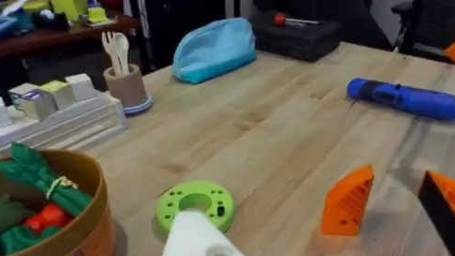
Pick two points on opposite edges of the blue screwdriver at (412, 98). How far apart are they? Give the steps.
True size ≈ 4.3 cm
Edges: (410, 112), (415, 88)
Apparent size = √((415 − 410)² + (112 − 88)²) = 25 px
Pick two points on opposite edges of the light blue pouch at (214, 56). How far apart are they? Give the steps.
True size ≈ 9.7 cm
Edges: (203, 27), (221, 73)
Apparent size = √((221 − 203)² + (73 − 27)²) = 49 px
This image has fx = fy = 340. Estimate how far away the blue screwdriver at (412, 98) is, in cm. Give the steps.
Distance from the camera = focal length × true size / apparent size = 340 × 4.3 / 25 = 58.5 cm
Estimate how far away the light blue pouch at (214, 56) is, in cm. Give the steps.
Distance from the camera = focal length × true size / apparent size = 340 × 9.7 / 49 = 67.3 cm
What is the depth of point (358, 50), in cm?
89.6
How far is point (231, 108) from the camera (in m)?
0.619
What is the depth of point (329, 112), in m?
0.615
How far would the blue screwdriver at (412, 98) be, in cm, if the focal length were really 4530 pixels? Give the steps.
Distance from the camera = focal length × true size / apparent size = 4530 × 4.3 / 25 = 779.2 cm
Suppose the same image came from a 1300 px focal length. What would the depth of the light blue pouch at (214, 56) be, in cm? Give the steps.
Distance from the camera = focal length × true size / apparent size = 1300 × 9.7 / 49 = 257.3 cm
